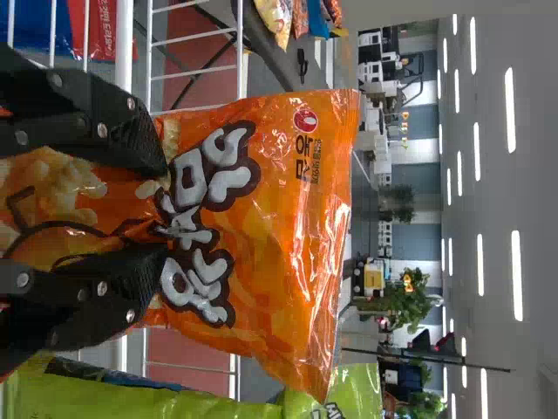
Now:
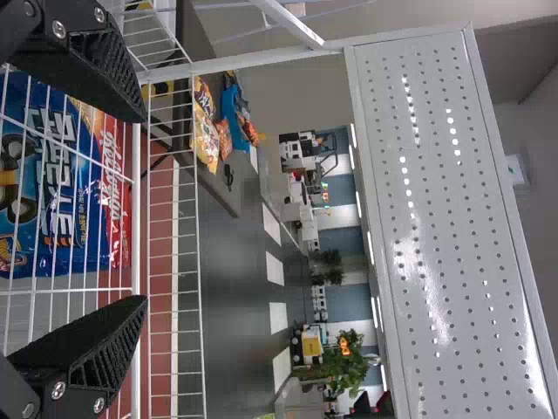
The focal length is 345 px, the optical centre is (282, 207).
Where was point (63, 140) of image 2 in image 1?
out of view
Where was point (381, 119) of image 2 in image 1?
out of view
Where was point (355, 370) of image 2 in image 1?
[416, 308]
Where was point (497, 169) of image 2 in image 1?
out of view
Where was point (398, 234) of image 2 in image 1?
out of view
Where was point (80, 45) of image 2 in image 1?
on the gripper
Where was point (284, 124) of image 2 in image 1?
[372, 14]
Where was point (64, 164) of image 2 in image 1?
out of view
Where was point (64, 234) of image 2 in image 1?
out of view
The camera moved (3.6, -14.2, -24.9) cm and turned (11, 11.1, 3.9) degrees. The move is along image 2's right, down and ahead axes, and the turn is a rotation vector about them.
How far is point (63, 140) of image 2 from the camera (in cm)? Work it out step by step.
Match in image 1: out of view, so can't triangulate
Estimated depth ≈ 43.9 cm
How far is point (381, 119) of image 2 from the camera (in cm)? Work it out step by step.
Match in image 1: out of view, so can't triangulate
Estimated depth ≈ 49.2 cm
